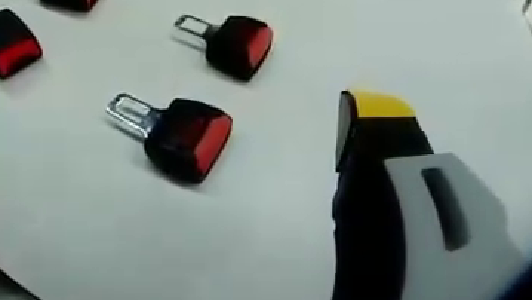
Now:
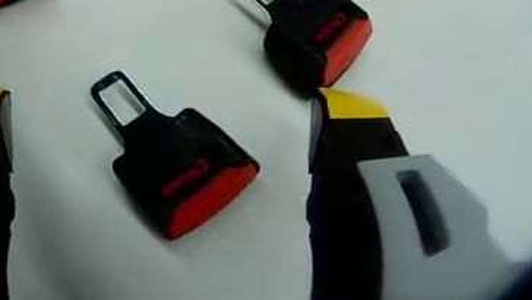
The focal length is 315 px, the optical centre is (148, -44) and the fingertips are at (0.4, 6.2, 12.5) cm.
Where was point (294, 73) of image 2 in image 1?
[231, 67]
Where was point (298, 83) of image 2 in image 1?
[236, 72]
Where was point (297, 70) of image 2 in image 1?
[232, 64]
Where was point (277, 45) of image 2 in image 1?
[215, 54]
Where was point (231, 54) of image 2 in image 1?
[188, 68]
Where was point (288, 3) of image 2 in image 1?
[214, 30]
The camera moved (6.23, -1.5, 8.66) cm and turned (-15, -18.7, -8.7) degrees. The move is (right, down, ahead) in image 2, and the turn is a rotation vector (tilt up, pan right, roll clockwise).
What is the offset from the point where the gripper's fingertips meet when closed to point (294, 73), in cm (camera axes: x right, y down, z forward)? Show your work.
In image 1: (231, 67)
Lens distortion: large, but it mostly cancels out here
Without the rotation = (231, 67) rotated by (15, 18.7, 8.7) degrees = (332, 9)
Shift in y = 9 - 73 = -64 px
Pixels from centre = 9 - (-44) = 53 px
Depth = (focal length * move down - pixels from centre * move ahead) / shift = (315 * (-1.5) - 53 * 8.66) / (-64) = (-472.5 - 458.98) / (-64) = -931.48 / (-64) = 14.6 cm
Right of the camera: about 7.8 cm
Down from the camera: about 6.2 cm
From the fingertips = (right, down, depth) - fingertips = (7.8, 6.2, 14.6) - (0.4, 6.2, 12.5) = (7.4, 0.0, 2.1) cm
Would the fingertips close on that exact spot? no
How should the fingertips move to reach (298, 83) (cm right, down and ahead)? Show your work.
In image 1: (236, 72)
Lens distortion: large, but it mostly cancels out here
Without the rotation = (236, 72) rotated by (15, 18.7, 8.7) degrees = (336, 15)
Shift in y = 15 - 83 = -68 px
Pixels from centre = 15 - (-44) = 59 px
Depth = (focal length * move down - pixels from centre * move ahead) / shift = (315 * (-1.5) - 59 * 8.66) / (-68) = (-472.5 - 510.94) / (-68) = -983.44 / (-68) = 14.5 cm
Right of the camera: about 8.1 cm
Down from the camera: about 6.8 cm
From the fingertips = (right, down, depth) - fingertips = (8.1, 6.8, 14.5) - (0.4, 6.2, 12.5) = (7.7, 0.6, 2.0) cm
Would the fingertips close on that exact spot? no
